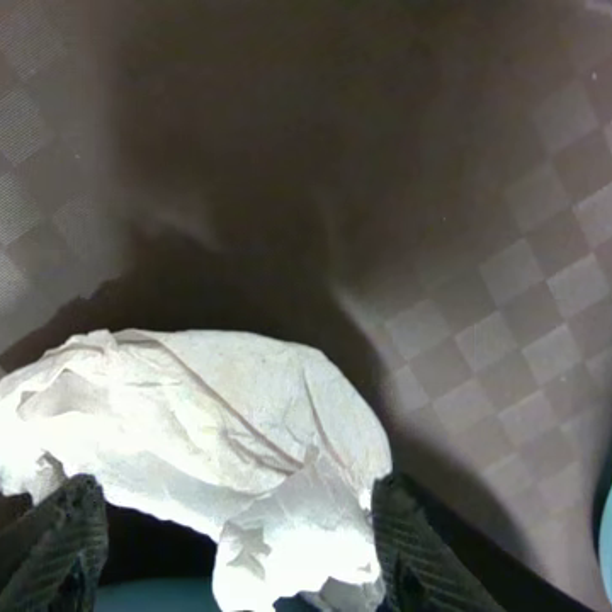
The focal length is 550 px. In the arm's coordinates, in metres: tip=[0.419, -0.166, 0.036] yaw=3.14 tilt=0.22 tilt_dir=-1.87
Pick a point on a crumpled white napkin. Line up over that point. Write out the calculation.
Crumpled white napkin: pixel (194, 424)
Where the gripper would land: (227, 496)
Error right in the image ≈ -0.006 m
Error up in the image ≈ 0.011 m
Image right, in the arm's axes = (cos(yaw), sin(yaw)) = (cos(3.14), sin(3.14)) = (-1.000, 0.002)
Image up, in the arm's axes = (-sin(yaw), cos(yaw)) = (-0.002, -1.000)
Move = error right × image right + error up × image up = -0.006 × (-1.000, 0.002) + 0.011 × (-0.002, -1.000) = (0.006, -0.011) m
New position = tip + move = (0.419, -0.166) + (0.006, -0.011) = (0.425, -0.177) m
Length of the move = √(0.006² + (-0.011)²) = 0.013 m
Lined up to begin with (within 0.02 m)? 0.013 < 0.02, so yes
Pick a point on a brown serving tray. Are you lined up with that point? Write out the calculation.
Brown serving tray: pixel (485, 187)
Where the gripper would land: (227, 496)
Error right in the image ≈ 0.060 m
Error up in the image ≈ 0.053 m
Image right, in the arm's axes = (cos(yaw), sin(yaw)) = (cos(3.14), sin(3.14)) = (-1.000, 0.002)
Image up, in the arm's axes = (-sin(yaw), cos(yaw)) = (-0.002, -1.000)
Move = error right × image right + error up × image up = 0.060 × (-1.000, 0.002) + 0.053 × (-0.002, -1.000) = (-0.060, -0.053) m
New position = tip + move = (0.419, -0.166) + (-0.060, -0.053) = (0.359, -0.219) m
Length of the move = √((-0.060)² + (-0.053)²) = 0.080 m
Lined up (within 0.02 m)? 0.080 ≥ 0.02, so no
